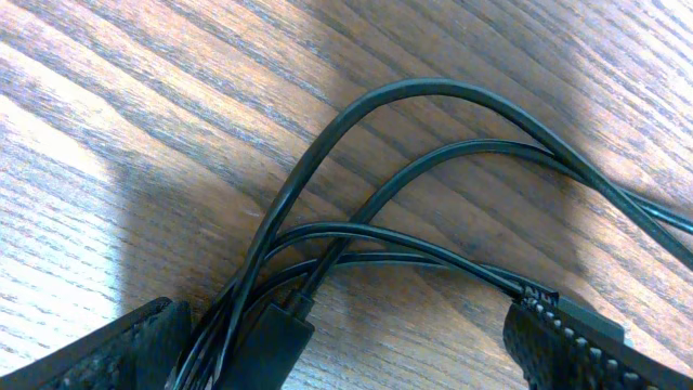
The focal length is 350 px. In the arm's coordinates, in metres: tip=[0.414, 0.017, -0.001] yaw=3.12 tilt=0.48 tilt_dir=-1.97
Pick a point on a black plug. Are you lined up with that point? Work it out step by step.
Black plug: pixel (275, 336)
Going straight down, the gripper lands at: (339, 306)
Error right in the image: about -0.019 m
Error up in the image: about -0.004 m
Image right, in the arm's axes = (cos(yaw), sin(yaw)) = (cos(3.12), sin(3.12)) = (-1.000, 0.022)
Image up, in the arm's axes = (-sin(yaw), cos(yaw)) = (-0.022, -1.000)
Move = error right * image right + error up * image up = -0.019 * (-1.000, 0.022) + (-0.004) * (-0.022, -1.000) = (0.019, 0.004) m
New position = tip + move = (0.414, 0.017) + (0.019, 0.004) = (0.433, 0.021) m
Distance to move = sqrt(0.019^2 + 0.004^2) = 0.019 m
Lined up (within 0.02 m)? 0.019 < 0.02, so yes
